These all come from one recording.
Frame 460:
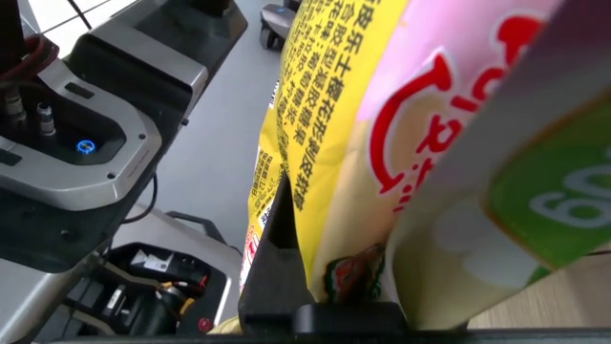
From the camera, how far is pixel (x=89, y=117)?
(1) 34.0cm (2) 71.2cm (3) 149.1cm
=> 1
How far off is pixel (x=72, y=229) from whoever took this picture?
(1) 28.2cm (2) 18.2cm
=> 1
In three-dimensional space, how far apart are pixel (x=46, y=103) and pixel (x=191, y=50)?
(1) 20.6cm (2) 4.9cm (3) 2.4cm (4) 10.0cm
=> 1
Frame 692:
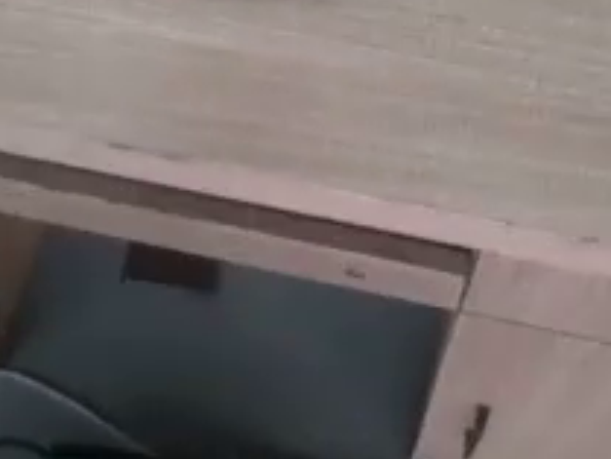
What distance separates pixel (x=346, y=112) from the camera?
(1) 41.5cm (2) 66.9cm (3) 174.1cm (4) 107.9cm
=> 1
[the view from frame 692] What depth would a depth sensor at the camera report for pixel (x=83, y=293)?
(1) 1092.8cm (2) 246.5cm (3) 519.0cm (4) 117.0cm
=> 4
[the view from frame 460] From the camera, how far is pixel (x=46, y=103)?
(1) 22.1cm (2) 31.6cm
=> 2
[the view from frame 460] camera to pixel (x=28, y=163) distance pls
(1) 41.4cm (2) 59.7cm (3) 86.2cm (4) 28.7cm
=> 4
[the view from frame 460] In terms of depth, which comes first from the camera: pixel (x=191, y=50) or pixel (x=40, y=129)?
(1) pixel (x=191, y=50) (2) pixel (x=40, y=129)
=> 2
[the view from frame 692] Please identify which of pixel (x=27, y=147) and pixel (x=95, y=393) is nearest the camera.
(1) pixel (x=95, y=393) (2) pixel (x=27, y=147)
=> 2
